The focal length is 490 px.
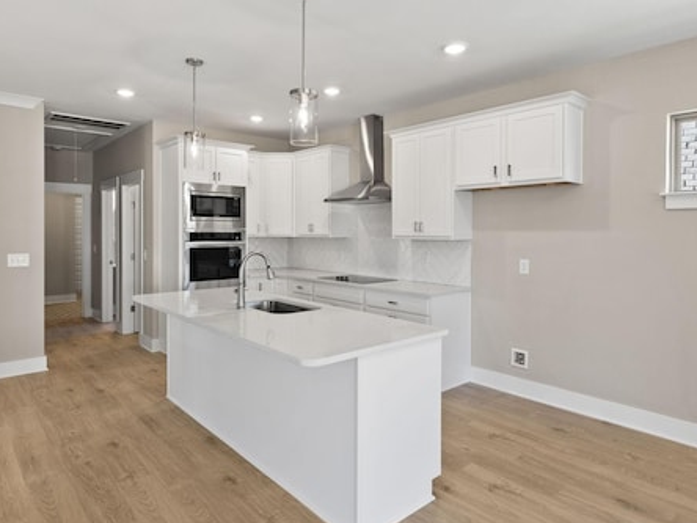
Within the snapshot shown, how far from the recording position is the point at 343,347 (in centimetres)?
212

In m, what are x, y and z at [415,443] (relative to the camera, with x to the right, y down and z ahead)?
(0.33, 0.89, 2.45)

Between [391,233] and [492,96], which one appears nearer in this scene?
[492,96]

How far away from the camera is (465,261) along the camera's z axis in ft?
14.5

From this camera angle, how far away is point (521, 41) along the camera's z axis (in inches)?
122

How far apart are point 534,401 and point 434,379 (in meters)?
1.86

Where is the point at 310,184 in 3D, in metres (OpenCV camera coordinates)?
(-0.45, -0.92, 5.66)

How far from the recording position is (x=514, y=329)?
410cm

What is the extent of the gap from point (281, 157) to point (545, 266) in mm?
3355

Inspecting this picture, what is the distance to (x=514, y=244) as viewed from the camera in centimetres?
405

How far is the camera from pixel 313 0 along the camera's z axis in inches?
99.3

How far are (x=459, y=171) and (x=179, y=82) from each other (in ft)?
8.00

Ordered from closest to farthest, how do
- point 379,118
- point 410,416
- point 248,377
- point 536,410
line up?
point 410,416 → point 248,377 → point 536,410 → point 379,118

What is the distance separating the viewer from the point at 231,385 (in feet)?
10.5

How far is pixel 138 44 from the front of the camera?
311 cm

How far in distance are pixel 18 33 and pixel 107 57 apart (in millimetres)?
541

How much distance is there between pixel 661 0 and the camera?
2.54 m

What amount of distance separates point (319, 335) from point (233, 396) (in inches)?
43.9

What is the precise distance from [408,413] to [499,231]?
223cm

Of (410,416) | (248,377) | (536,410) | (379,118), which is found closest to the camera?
(410,416)

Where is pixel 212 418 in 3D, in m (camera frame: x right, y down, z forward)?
(-0.94, 1.07, 3.40)

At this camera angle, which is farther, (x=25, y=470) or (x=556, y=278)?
(x=556, y=278)

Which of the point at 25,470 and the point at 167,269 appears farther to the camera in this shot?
the point at 167,269
